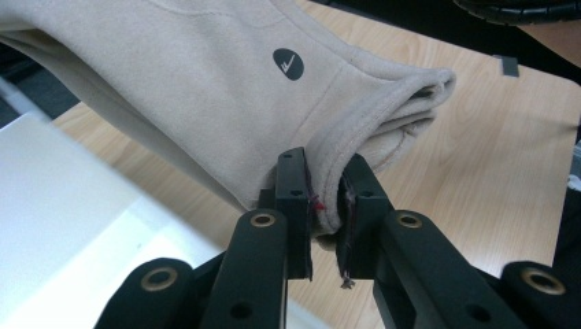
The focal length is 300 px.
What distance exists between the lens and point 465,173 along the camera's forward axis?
34.1 cm

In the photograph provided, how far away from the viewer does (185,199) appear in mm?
335

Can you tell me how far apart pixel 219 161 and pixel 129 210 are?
270 mm

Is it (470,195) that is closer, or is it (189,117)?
(189,117)

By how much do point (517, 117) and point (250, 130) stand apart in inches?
16.23

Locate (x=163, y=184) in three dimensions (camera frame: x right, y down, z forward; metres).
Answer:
(-0.149, 0.023, 0.349)

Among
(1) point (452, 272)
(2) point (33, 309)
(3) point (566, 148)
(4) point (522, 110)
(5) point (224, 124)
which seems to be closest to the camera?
(1) point (452, 272)

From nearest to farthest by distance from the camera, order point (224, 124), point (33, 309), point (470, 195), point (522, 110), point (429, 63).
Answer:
point (224, 124)
point (33, 309)
point (470, 195)
point (522, 110)
point (429, 63)

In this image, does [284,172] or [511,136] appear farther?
[511,136]

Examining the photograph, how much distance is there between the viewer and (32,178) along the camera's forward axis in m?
0.360

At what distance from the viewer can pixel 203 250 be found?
300mm

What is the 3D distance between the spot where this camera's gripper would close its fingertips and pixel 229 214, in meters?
0.228

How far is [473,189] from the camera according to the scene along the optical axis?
12.94 inches

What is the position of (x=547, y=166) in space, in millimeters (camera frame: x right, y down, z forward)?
(297, 2, 342)

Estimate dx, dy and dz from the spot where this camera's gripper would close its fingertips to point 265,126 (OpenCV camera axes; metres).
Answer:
(-0.020, -0.024, 0.014)

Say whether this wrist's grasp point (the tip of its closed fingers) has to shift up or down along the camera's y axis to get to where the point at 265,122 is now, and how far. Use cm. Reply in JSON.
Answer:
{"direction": "up", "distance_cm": 2.6}

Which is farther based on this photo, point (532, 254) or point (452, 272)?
point (532, 254)

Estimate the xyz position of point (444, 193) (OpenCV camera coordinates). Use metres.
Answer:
(0.170, 0.032, 0.327)

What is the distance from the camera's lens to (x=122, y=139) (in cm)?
39.1

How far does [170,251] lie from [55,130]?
26.5 centimetres

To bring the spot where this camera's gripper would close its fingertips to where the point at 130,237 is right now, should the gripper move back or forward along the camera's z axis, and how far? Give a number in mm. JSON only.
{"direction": "forward", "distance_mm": 194}

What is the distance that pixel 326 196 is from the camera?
0.086 meters

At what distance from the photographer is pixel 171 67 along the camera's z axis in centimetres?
11.5

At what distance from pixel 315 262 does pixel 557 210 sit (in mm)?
261

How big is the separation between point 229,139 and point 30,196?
364 mm

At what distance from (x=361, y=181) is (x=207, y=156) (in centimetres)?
5.6

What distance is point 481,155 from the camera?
354mm
